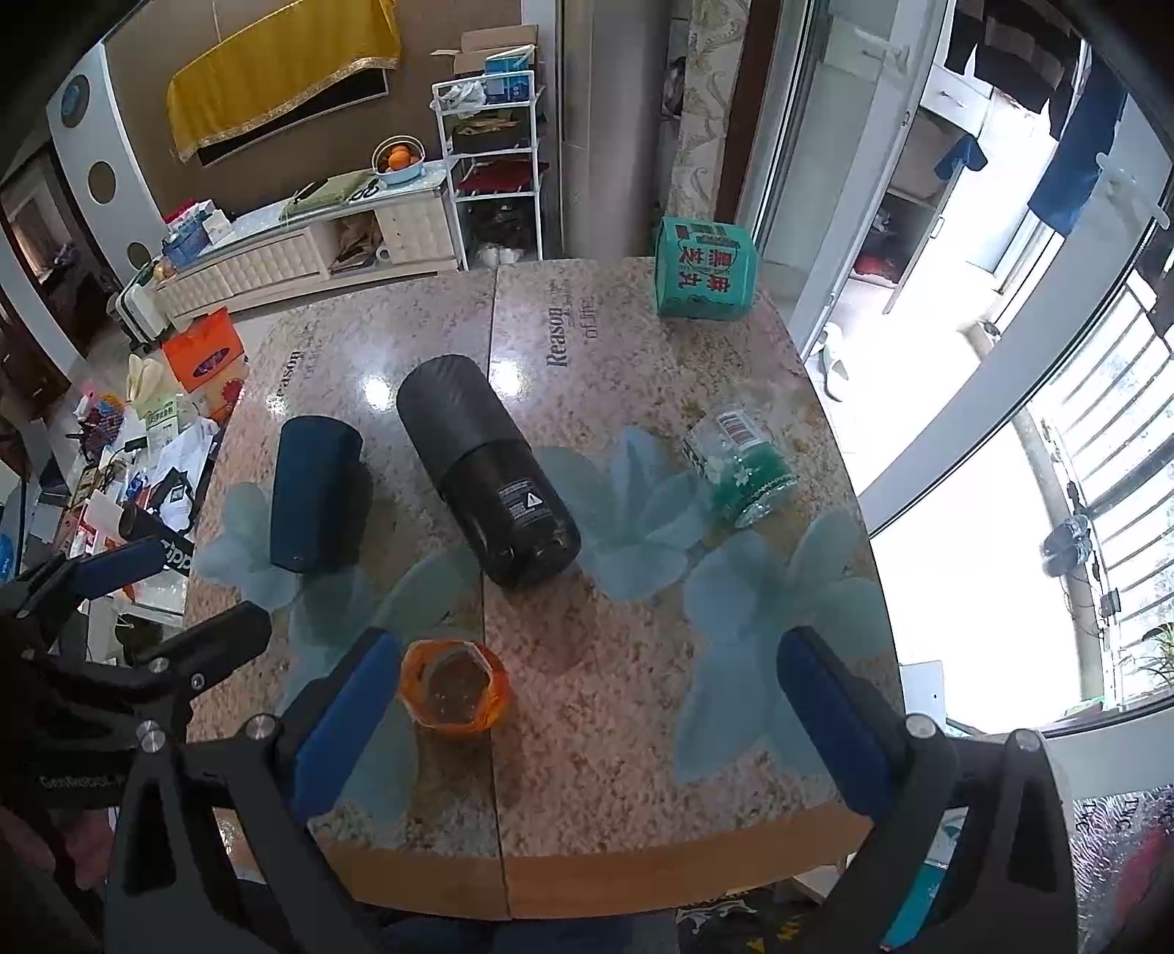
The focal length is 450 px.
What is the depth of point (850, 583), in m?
0.33
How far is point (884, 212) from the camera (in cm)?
119.4
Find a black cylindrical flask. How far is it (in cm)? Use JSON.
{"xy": [483, 468], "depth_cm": 28.4}
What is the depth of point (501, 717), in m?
0.28
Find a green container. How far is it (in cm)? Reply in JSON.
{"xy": [706, 263], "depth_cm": 37.2}
